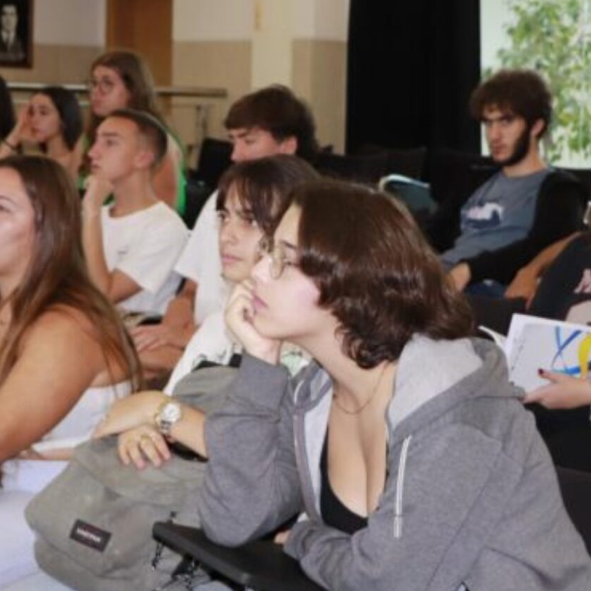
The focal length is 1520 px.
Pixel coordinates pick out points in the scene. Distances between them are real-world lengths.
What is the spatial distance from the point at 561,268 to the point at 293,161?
1.01 m

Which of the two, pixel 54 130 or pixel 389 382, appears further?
pixel 54 130

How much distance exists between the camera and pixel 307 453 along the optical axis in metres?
2.35

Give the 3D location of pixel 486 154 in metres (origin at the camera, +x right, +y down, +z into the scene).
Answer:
(1.16, -0.85, 9.19)

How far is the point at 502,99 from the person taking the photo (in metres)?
5.02

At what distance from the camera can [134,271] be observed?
4642 millimetres

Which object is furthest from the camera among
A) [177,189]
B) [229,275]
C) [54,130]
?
[54,130]

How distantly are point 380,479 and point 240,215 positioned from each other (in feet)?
2.91

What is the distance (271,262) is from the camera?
2.20 metres

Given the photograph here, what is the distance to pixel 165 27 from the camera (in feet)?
38.8

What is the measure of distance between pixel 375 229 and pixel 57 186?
3.54 feet

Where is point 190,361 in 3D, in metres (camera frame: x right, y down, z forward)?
(-0.22, 0.14, 3.16)

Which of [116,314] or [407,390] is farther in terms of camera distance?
[116,314]

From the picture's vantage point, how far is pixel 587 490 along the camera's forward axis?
2494 mm

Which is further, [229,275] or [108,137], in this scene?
[108,137]

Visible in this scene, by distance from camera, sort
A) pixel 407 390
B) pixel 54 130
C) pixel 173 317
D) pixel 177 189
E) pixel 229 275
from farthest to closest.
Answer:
pixel 54 130 → pixel 177 189 → pixel 173 317 → pixel 229 275 → pixel 407 390

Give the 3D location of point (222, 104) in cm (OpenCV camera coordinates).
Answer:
(-50, -131, 1039)

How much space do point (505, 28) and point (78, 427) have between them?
22.9 feet

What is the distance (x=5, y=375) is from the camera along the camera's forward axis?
9.50ft

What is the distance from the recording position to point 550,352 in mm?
3468

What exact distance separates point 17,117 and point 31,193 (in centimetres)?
603

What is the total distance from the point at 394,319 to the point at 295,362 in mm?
745

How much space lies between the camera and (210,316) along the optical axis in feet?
11.2
